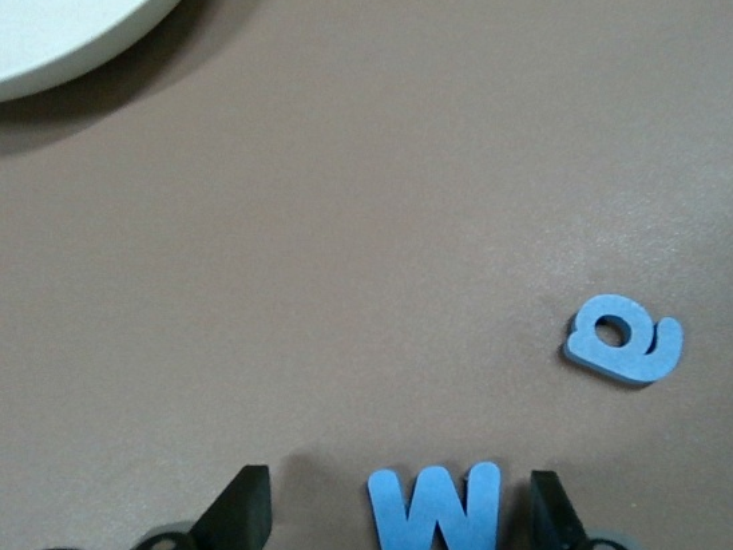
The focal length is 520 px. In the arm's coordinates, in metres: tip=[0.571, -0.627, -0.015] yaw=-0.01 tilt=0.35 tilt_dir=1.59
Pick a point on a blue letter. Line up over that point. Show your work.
Blue letter: at (405, 534)
Where the gripper would land: (399, 501)
Offset right in the image: about 0.003 m
Offset up in the image: about -0.008 m
Image right, in the arm's axes = (cos(yaw), sin(yaw)) = (cos(-0.01), sin(-0.01)) = (1.000, -0.010)
Image up, in the arm's axes = (-sin(yaw), cos(yaw)) = (0.010, 1.000)
Move = offset right * image right + offset up * image up = 0.003 * (1.000, -0.010) + (-0.008) * (0.010, 1.000) = (0.003, -0.008) m
Goal = tip + move = (0.571, -0.627) + (0.003, -0.008) = (0.574, -0.635) m
Distance to move = sqrt(0.003^2 + (-0.008)^2) = 0.009 m
Already lined up (within 0.02 m)? 0.009 < 0.02, so yes
